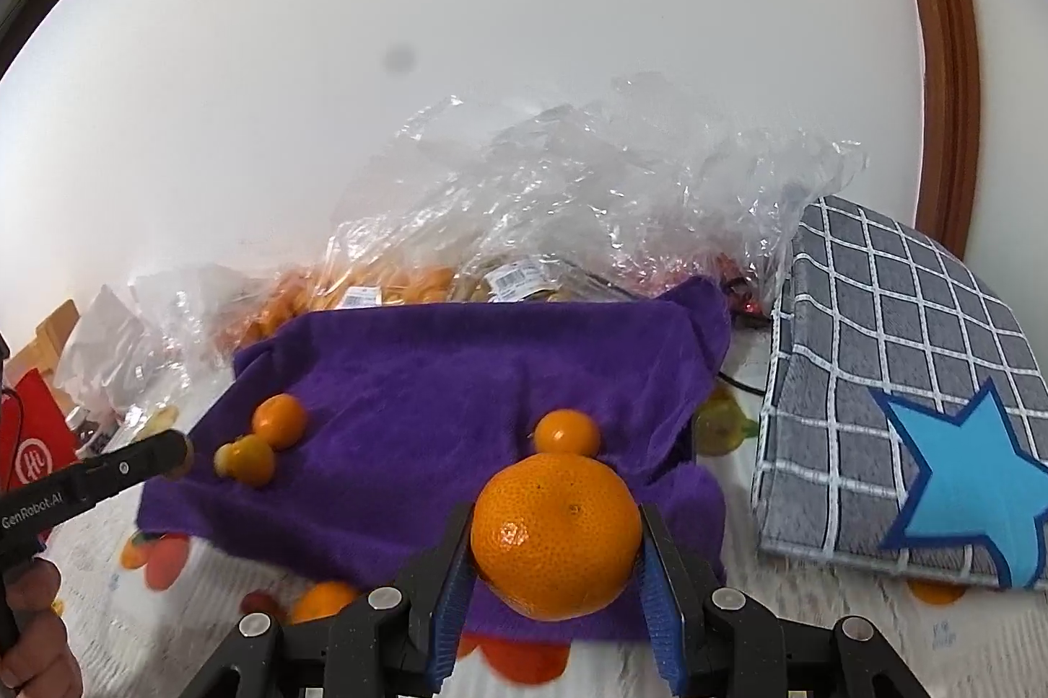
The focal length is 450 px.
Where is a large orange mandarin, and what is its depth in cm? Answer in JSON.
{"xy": [553, 520], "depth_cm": 9.8}
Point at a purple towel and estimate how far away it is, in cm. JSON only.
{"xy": [421, 400], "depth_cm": 29.3}
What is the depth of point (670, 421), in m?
0.215
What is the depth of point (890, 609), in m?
0.142
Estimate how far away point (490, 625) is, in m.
0.161
